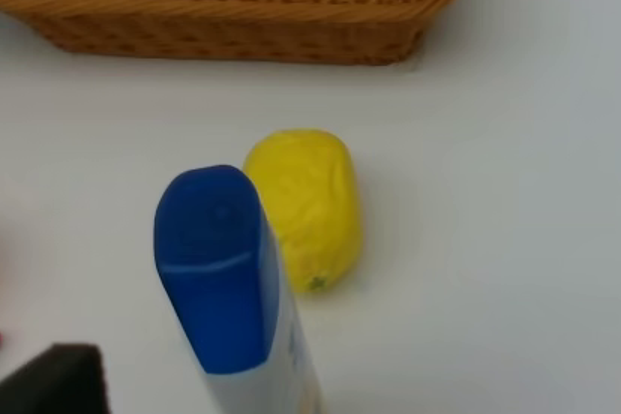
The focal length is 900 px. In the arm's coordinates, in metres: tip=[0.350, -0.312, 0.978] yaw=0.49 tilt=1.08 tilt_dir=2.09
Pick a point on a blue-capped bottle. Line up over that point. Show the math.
Blue-capped bottle: pixel (245, 330)
Where the gripper would land: below the image
Error right in the image ≈ -0.062 m
Error up in the image ≈ 0.076 m
Image right, in the arm's axes = (cos(yaw), sin(yaw)) = (cos(0.49), sin(0.49)) = (0.882, 0.471)
Image up, in the arm's axes = (-sin(yaw), cos(yaw)) = (-0.471, 0.882)
Move = error right × image right + error up × image up = -0.062 × (0.882, 0.471) + 0.076 × (-0.471, 0.882) = (-0.090, 0.038) m
Goal = tip + move = (0.350, -0.312) + (-0.090, 0.038) = (0.260, -0.274) m
Length of the move = √((-0.090)² + 0.038²) = 0.098 m
Lined up already (within 0.02 m)? 0.098 ≥ 0.02, so no
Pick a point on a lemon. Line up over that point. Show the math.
Lemon: pixel (306, 207)
Where the gripper would land: below the image
Error right in the image ≈ -0.067 m
Error up in the image ≈ 0.192 m
Image right, in the arm's axes = (cos(yaw), sin(yaw)) = (cos(0.49), sin(0.49)) = (0.882, 0.471)
Image up, in the arm's axes = (-sin(yaw), cos(yaw)) = (-0.471, 0.882)
Move = error right × image right + error up × image up = -0.067 × (0.882, 0.471) + 0.192 × (-0.471, 0.882) = (-0.150, 0.138) m
Goal = tip + move = (0.350, -0.312) + (-0.150, 0.138) = (0.200, -0.174) m
Length of the move = √((-0.150)² + 0.138²) = 0.204 m
Lined up already (within 0.02 m)? 0.204 ≥ 0.02, so no
